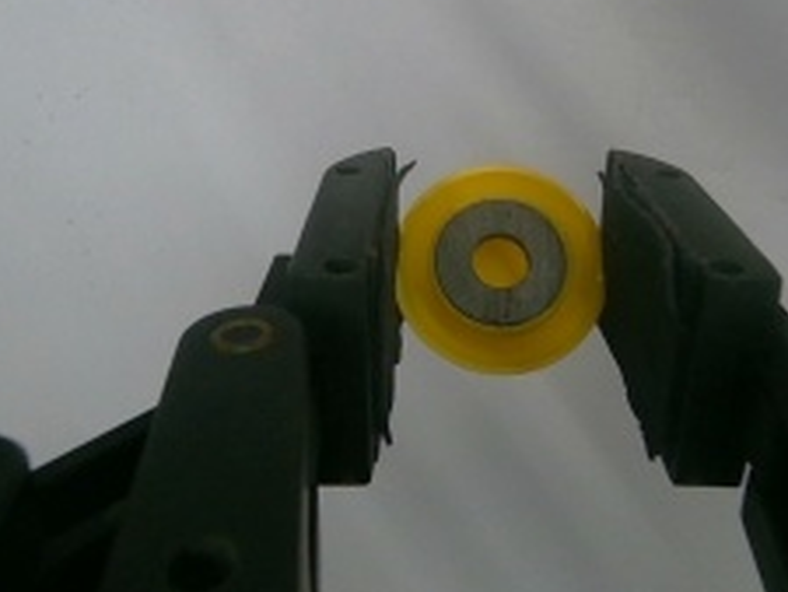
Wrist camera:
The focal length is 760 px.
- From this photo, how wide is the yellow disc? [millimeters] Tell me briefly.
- Something like 24 mm.
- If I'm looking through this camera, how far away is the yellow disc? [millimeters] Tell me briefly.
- 89 mm or so.
